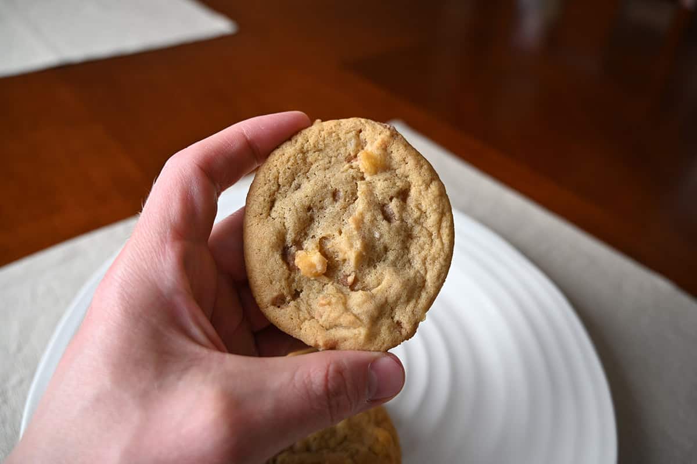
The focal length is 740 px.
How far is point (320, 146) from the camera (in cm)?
24.2
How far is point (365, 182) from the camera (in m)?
0.23
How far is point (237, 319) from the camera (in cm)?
25.6
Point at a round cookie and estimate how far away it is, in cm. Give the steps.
Position in the image: (346, 235)
Edge pixels: (344, 120), (351, 348)
Size in pixels = √((351 − 344)² + (348 − 120)²) = 228 px
Physical size ≈ 7.0 cm
Depth = focal length × physical size / size in pixels = 740 × 7.0 / 228 = 22.7 cm
